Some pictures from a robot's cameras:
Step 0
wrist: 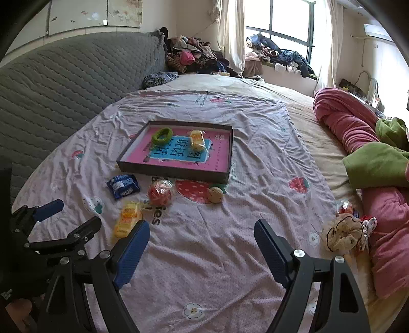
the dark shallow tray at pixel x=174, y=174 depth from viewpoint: 38.0 centimeters
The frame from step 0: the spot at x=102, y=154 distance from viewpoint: 44.4 centimeters
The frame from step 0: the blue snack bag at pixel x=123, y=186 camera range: 33.3 centimeters
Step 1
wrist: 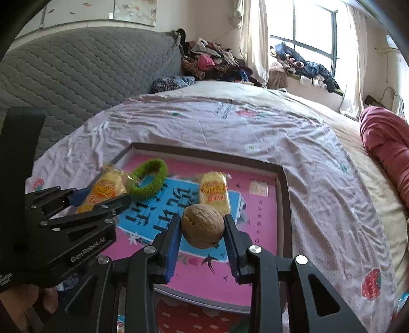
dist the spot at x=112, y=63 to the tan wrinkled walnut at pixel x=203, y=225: 98.7 centimeters
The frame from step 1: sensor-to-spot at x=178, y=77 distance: 108.5 centimeters
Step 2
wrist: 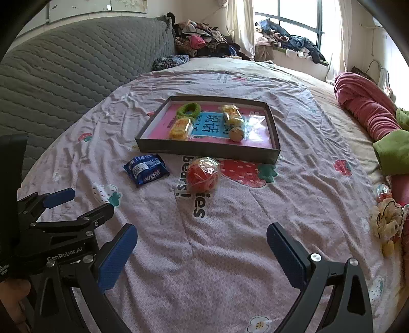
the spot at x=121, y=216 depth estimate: 22.0 centimeters
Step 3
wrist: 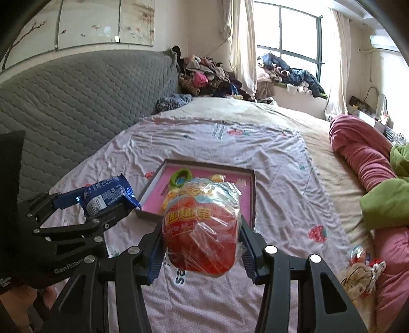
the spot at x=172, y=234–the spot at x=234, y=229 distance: 3.4 centimeters
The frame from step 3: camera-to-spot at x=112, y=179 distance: 17.7 centimeters
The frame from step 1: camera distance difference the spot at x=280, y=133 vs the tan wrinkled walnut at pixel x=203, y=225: 27.5 centimeters
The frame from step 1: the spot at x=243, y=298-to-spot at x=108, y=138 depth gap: 25.9 centimeters
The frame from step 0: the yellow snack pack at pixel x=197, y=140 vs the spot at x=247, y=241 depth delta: 18.9 centimeters
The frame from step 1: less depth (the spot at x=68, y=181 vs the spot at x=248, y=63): The spot at x=68, y=181
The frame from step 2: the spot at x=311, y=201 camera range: 22.2 centimeters
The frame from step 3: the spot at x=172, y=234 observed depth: 8.0 centimeters
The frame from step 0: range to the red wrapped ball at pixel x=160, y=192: 28.6 centimeters
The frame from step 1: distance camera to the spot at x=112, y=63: 59.7 centimeters
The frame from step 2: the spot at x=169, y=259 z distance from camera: 17.4 centimeters
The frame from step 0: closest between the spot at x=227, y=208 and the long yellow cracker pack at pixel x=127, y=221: The long yellow cracker pack at pixel x=127, y=221
